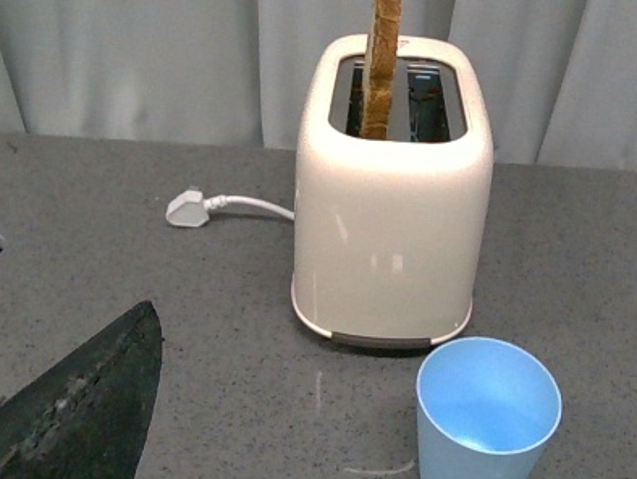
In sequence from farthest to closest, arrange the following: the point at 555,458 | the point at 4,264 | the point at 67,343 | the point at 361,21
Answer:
1. the point at 361,21
2. the point at 4,264
3. the point at 67,343
4. the point at 555,458

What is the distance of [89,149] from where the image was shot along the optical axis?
28.93 inches

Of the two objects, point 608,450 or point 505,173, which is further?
point 505,173

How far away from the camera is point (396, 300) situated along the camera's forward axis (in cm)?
44.3

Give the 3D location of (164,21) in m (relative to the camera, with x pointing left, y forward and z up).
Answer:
(0.157, 0.659, 0.222)

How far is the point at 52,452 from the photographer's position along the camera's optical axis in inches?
2.90

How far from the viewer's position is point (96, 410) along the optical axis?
0.082 metres

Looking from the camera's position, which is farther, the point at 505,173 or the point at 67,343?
the point at 505,173

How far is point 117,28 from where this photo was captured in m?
0.674

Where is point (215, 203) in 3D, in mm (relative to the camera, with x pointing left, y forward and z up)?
(94, 607, 34)

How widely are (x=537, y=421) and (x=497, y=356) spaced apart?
43 mm

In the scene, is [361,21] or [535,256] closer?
[535,256]

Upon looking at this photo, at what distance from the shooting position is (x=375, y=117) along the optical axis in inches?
15.65

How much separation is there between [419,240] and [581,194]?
33.1cm

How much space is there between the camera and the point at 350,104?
450 mm

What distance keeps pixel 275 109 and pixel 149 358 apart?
622 millimetres

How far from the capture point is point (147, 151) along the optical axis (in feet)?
2.399

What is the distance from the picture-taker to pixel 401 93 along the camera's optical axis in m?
0.449

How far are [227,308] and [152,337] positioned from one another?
1.403 feet

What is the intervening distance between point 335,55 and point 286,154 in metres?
0.237

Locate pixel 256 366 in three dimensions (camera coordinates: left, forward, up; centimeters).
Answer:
(4.4, 47.2, -9.1)

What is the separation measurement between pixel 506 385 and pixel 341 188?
0.511ft

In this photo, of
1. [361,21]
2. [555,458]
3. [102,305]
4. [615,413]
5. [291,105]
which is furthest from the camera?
[291,105]
